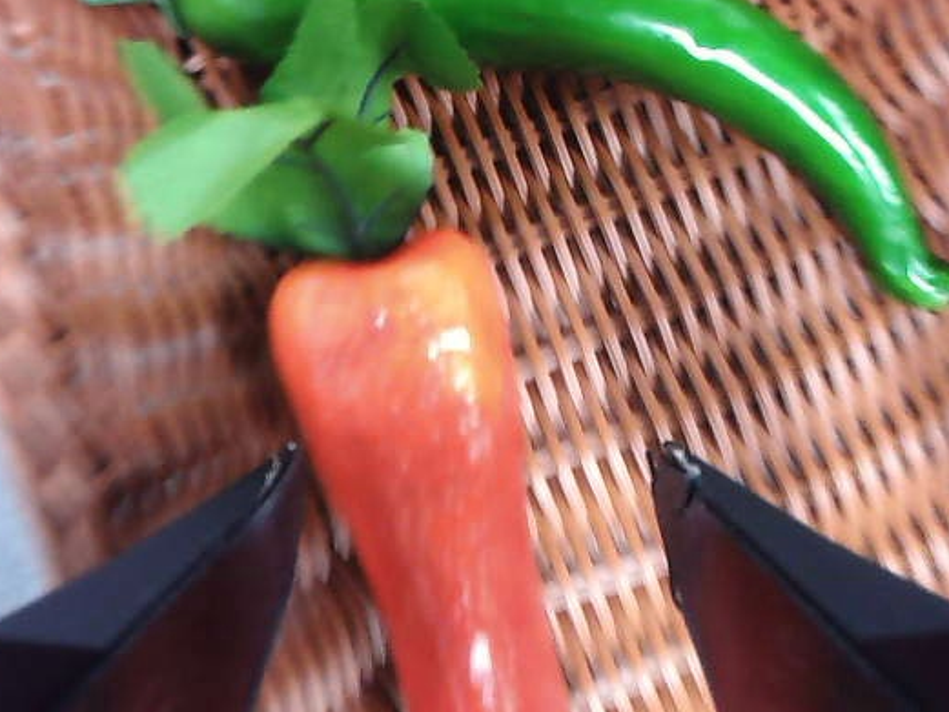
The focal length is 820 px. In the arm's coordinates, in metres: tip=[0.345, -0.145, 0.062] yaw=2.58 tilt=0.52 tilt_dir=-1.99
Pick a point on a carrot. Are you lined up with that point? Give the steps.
Carrot: pixel (416, 470)
Where the gripper would land: (500, 462)
Offset right in the picture: about -0.012 m
Offset up in the picture: about 0.000 m
Picture right, in the arm's axes = (cos(yaw), sin(yaw)) = (cos(2.58), sin(2.58)) = (-0.846, 0.533)
Picture up, in the arm's axes = (-sin(yaw), cos(yaw)) = (-0.533, -0.846)
Move = offset right * picture right + offset up * picture up = -0.012 * (-0.846, 0.533) + 0.000 * (-0.533, -0.846) = (0.010, -0.006) m
Goal = tip + move = (0.345, -0.145) + (0.010, -0.006) = (0.355, -0.151) m
Length of the move = sqrt(0.010^2 + (-0.006)^2) = 0.012 m
Lined up (within 0.02 m)? 0.012 < 0.02, so yes
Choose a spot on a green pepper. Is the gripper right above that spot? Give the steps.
Green pepper: pixel (578, 11)
Where the gripper would land: (500, 462)
Offset right in the picture: about 0.019 m
Offset up in the picture: about 0.086 m
Picture right, in the arm's axes = (cos(yaw), sin(yaw)) = (cos(2.58), sin(2.58)) = (-0.846, 0.533)
Picture up, in the arm's axes = (-sin(yaw), cos(yaw)) = (-0.533, -0.846)
Move = offset right * picture right + offset up * picture up = 0.019 * (-0.846, 0.533) + 0.086 * (-0.533, -0.846) = (-0.062, -0.063) m
Goal = tip + move = (0.345, -0.145) + (-0.062, -0.063) = (0.283, -0.208) m
Length of the move = sqrt((-0.062)^2 + (-0.063)^2) = 0.088 m
Lined up (within 0.02 m)? 0.088 >= 0.02, so no
